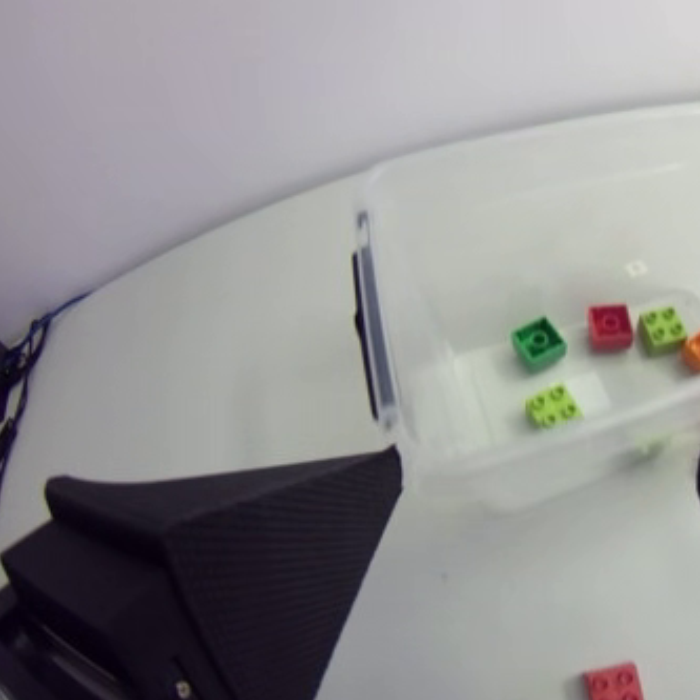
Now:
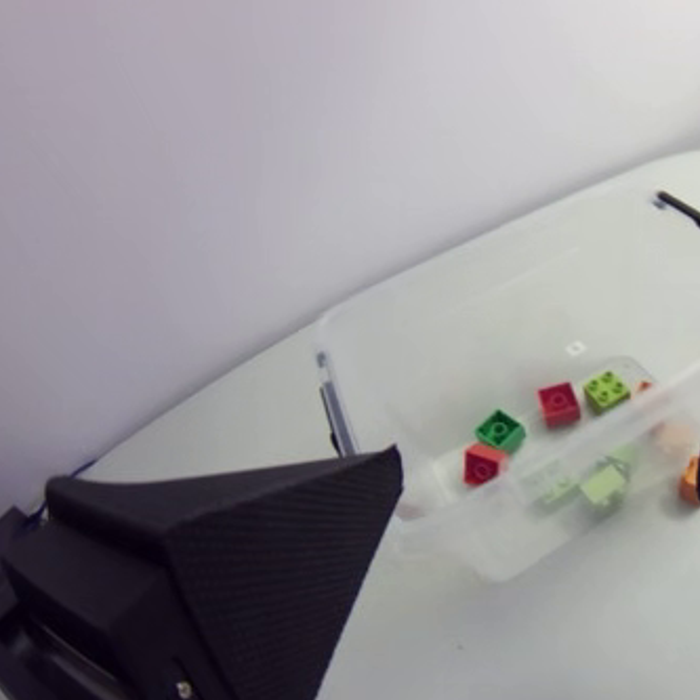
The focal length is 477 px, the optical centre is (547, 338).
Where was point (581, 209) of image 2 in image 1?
[696, 123]
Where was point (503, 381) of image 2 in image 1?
[553, 284]
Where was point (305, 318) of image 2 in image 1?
[348, 169]
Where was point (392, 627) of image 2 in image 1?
hidden
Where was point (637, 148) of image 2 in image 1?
out of view
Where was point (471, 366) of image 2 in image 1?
[528, 263]
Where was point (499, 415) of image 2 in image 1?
[543, 323]
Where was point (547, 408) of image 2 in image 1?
[596, 329]
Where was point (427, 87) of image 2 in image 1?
out of view
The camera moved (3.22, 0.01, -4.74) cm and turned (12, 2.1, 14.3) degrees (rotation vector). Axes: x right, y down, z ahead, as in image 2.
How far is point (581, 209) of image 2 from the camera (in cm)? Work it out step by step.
Same point in image 1: (696, 123)
Lens distortion: too large to triangulate
Depth ≈ 36.6 cm
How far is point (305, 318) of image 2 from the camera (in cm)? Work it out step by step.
Same point in image 1: (348, 169)
Lens distortion: too large to triangulate
Depth ≈ 59.3 cm
